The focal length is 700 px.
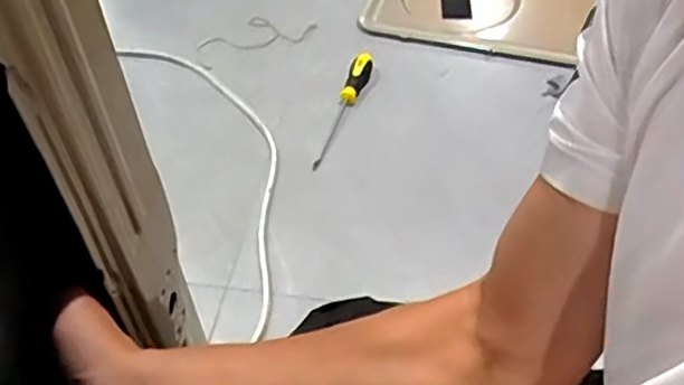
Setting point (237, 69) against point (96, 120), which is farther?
point (237, 69)

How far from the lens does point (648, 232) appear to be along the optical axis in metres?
0.27

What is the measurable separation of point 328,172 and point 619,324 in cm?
71.7

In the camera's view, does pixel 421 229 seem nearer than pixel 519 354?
No

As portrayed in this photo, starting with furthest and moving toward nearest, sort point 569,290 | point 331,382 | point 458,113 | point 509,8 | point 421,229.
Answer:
point 509,8 → point 458,113 → point 421,229 → point 331,382 → point 569,290

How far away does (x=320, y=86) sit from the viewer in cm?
112.1

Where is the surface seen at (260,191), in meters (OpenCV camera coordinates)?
(-0.113, -0.001, 0.979)

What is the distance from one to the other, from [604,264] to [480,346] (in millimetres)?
89

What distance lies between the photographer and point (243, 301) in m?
0.87

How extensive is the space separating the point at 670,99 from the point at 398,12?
1.00 metres

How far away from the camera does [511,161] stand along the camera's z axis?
102.9cm

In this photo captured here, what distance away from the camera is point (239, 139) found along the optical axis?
1.06m

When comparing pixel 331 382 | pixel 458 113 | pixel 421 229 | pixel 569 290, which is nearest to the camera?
pixel 569 290

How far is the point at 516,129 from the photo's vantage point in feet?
3.46

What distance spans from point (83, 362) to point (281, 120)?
0.72m

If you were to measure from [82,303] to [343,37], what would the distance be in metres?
0.88

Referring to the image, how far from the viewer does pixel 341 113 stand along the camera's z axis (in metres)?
1.08

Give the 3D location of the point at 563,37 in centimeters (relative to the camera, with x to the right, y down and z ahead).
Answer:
(37.3, -26.0, 118.0)

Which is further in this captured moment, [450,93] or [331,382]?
[450,93]

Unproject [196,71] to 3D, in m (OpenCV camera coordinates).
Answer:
(-0.241, -0.200, 1.162)

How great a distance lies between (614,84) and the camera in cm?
30.5

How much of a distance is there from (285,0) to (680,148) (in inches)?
43.30

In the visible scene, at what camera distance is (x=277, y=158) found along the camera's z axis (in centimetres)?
100.8
